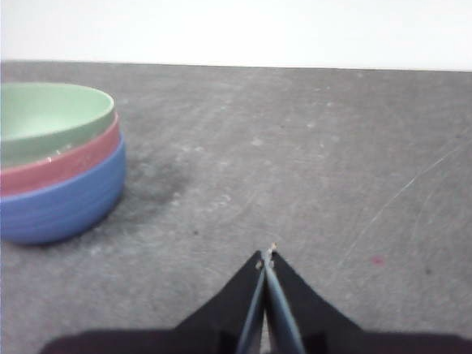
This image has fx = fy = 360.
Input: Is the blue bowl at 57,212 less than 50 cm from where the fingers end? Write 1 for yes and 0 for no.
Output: 1
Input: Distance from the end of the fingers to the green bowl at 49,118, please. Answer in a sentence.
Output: The separation between the fingertips and the green bowl at 49,118 measures 33.9 cm.
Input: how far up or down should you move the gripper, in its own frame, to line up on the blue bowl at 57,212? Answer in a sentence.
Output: The gripper's vertical error to the blue bowl at 57,212, expressed in its own frame, is 4.7 cm down.
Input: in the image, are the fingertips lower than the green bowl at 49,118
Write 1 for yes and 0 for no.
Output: 1.
